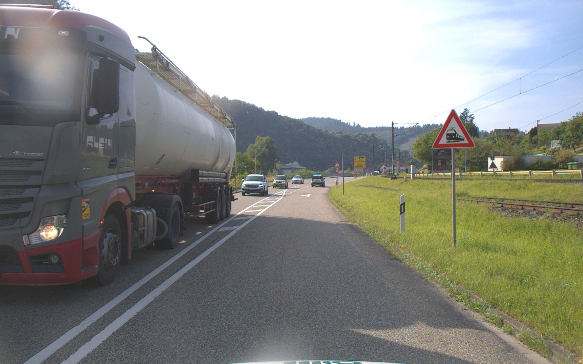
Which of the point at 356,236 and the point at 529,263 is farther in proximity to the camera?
the point at 356,236

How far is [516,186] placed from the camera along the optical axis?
82.1 feet

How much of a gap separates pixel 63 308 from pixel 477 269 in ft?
18.0

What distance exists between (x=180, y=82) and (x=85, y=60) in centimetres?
557

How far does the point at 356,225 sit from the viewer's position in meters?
15.6

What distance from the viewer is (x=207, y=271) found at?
7.79 meters

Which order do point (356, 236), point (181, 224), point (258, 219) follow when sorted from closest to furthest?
point (181, 224) < point (356, 236) < point (258, 219)

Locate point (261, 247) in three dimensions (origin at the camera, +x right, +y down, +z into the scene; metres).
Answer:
(-0.75, 1.40, 10.54)

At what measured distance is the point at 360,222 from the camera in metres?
16.2

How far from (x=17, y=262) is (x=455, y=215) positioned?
12.9 meters

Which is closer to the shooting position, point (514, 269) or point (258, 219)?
point (514, 269)

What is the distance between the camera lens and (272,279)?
7.31 meters

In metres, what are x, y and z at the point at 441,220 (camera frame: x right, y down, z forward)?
(4.63, 1.26, 15.65)

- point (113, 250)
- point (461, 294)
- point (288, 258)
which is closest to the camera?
point (461, 294)

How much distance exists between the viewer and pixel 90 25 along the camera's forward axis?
707 centimetres

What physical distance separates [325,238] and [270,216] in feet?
22.9

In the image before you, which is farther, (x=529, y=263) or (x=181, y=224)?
(x=181, y=224)

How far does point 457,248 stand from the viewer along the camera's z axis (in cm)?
929

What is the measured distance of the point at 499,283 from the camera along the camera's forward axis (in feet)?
20.7

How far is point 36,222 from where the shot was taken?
6.42 metres

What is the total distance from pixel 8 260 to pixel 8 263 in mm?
28

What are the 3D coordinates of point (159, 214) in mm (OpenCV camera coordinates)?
(-2643, 662, 9505)

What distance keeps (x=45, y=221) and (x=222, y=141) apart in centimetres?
1071
